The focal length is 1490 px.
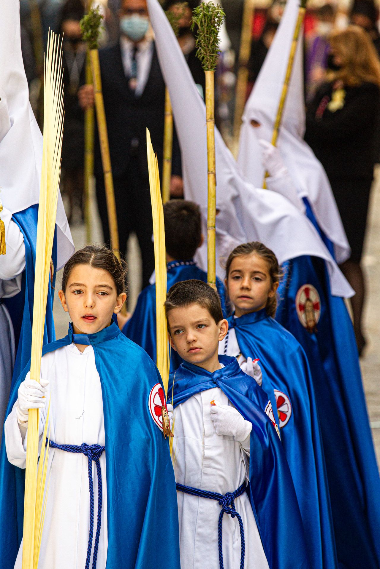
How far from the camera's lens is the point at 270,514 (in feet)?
15.3

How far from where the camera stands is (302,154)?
8.09 meters

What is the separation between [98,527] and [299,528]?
35.5 inches

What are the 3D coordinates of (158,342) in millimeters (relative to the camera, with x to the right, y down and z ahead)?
(-97, 178, 4594)

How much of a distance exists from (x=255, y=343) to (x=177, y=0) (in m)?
4.86

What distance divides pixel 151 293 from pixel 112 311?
1.82 metres

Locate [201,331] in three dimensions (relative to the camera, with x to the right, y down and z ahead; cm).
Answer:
(4, 14, 458)

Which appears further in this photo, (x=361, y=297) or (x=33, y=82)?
(x=33, y=82)

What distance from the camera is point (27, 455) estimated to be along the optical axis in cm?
385

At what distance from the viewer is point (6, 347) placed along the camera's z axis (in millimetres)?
4992

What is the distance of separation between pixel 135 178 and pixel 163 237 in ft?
17.5

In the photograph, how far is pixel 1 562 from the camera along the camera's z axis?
14.2 ft

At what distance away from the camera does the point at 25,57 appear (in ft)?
48.8

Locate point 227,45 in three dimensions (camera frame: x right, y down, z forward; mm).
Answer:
(558, -3585, 22297)

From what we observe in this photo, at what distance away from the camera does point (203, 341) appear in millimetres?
4555

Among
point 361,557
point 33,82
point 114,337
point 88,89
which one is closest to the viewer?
point 114,337

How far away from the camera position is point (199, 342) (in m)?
4.55

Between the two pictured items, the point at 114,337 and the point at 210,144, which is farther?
the point at 210,144

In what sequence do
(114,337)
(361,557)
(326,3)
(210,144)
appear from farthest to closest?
(326,3) > (361,557) > (210,144) > (114,337)

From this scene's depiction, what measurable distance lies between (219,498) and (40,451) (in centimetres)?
67

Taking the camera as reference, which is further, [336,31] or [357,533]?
[336,31]

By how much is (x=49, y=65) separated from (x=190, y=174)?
2.54 meters

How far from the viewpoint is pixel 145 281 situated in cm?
1017
